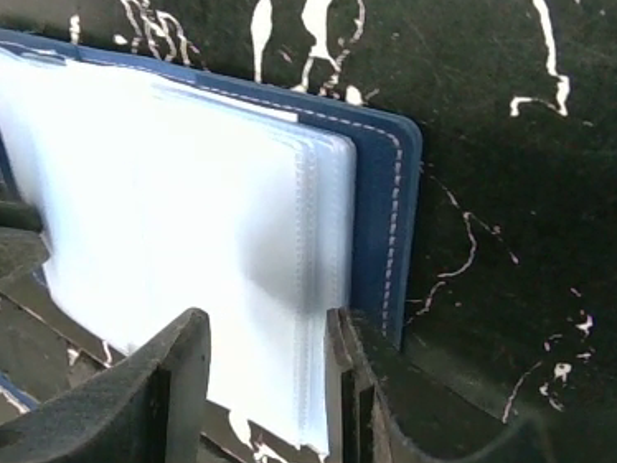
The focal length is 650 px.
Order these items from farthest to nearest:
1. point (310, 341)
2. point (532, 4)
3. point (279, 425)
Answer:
point (279, 425) → point (310, 341) → point (532, 4)

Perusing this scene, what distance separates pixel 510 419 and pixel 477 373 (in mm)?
13

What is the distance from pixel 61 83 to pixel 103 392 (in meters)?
0.117

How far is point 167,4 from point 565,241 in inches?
4.17

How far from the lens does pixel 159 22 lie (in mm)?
161

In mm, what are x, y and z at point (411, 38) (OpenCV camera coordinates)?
(20, -37, 125)

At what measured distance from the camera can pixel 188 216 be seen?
171 millimetres

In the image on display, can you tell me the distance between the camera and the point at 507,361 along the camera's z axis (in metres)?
0.144

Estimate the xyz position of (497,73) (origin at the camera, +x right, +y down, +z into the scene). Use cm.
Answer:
(3.4, -2.9, 11.9)

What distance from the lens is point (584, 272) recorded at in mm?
125

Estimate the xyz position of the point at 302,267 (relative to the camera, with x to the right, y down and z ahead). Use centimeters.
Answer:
(-0.1, 0.9, 15.3)

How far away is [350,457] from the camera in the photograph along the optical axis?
102 millimetres

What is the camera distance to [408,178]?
0.134 metres

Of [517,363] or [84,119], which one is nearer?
[517,363]

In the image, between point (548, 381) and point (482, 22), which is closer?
point (482, 22)

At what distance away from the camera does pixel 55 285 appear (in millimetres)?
234

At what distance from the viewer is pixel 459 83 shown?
0.124 m

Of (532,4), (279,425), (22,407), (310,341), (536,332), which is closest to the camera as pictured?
(532,4)

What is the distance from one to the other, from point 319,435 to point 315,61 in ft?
0.331

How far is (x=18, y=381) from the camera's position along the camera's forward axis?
326 millimetres

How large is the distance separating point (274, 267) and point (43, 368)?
19.2cm

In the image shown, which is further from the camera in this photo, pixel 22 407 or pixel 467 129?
pixel 22 407

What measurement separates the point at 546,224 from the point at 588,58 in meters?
0.032
